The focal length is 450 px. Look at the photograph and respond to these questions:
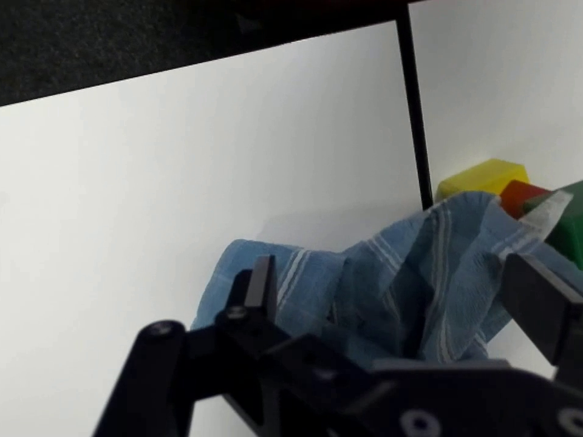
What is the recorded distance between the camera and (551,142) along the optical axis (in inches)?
13.74

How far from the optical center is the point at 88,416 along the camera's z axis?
43.8cm

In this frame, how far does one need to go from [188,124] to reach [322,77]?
0.113 meters

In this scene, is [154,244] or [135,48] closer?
[154,244]

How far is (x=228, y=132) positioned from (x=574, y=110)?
0.906 ft

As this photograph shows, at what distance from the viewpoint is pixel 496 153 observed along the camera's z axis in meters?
0.353

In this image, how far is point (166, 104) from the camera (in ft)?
1.185

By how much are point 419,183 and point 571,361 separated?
281mm

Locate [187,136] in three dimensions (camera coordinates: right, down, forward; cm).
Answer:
(-8.4, -6.6, 36.6)

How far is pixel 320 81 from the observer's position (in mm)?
349

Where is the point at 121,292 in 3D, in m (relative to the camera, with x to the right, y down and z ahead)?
(-0.150, 0.066, 0.403)

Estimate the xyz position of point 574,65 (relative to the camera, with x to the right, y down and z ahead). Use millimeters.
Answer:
(218, -119, 334)

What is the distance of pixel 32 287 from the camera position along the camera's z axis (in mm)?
408

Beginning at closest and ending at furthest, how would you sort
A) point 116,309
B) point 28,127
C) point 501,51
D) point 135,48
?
1. point 501,51
2. point 28,127
3. point 116,309
4. point 135,48

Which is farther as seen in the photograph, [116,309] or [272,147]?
[116,309]

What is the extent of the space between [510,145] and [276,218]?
200mm

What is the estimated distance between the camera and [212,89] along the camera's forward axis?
35.6cm

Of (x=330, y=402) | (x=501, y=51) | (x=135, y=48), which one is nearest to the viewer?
(x=330, y=402)

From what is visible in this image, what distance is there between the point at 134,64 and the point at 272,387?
1258 millimetres

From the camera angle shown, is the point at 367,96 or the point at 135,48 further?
the point at 135,48

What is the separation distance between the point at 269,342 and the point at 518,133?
323mm

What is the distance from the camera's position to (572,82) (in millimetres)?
337

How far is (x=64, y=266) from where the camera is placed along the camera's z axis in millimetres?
401
